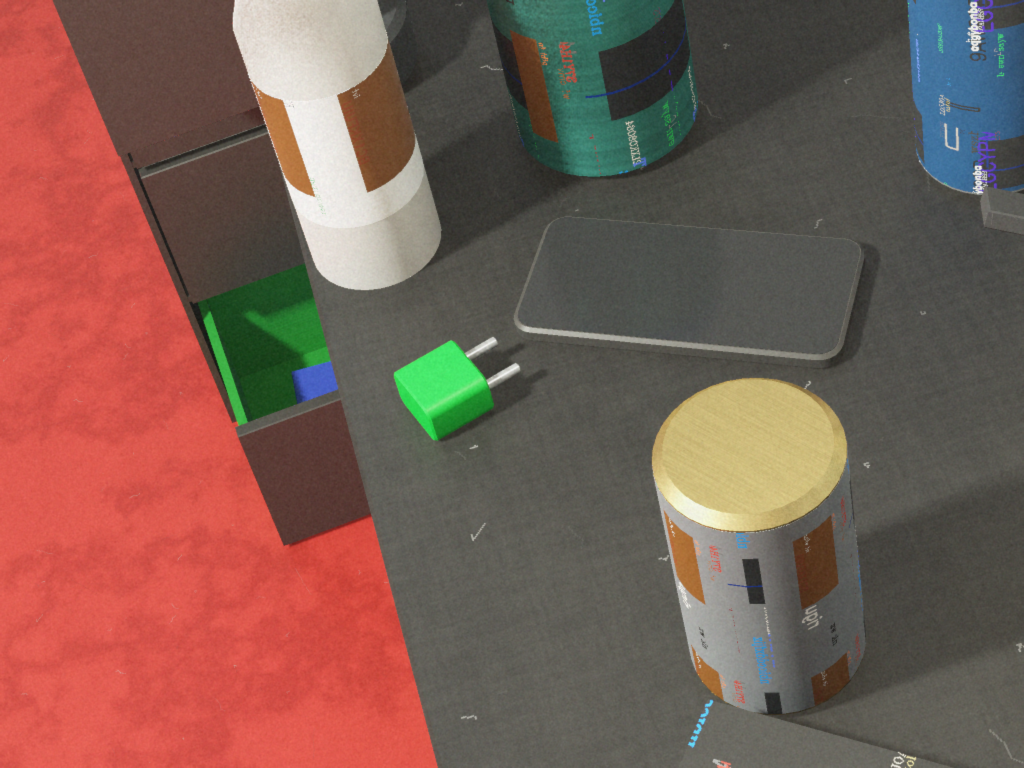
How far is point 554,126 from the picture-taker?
1.01 meters

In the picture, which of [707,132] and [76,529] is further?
[76,529]

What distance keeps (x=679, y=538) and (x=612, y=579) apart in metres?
0.12

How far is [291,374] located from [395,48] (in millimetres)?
1020

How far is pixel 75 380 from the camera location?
2.14 metres

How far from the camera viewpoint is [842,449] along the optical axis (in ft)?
2.51

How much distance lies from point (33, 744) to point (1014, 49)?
3.955 ft

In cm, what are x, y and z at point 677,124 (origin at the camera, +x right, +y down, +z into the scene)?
(7.5, -11.7, 102.8)

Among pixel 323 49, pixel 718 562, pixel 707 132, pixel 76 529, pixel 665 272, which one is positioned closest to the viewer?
pixel 718 562

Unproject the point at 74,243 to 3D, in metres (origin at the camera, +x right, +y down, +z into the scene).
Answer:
(-0.433, -0.139, 2.259)

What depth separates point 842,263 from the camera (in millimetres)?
969

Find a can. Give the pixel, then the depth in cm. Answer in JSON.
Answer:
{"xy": [763, 543], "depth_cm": 75.6}

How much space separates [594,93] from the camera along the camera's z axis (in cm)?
99.3

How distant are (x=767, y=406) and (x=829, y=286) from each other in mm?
195

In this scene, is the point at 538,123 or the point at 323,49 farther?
the point at 538,123

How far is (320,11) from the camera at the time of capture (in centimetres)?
90.8

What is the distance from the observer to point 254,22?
3.000ft

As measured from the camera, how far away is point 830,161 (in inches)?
40.19
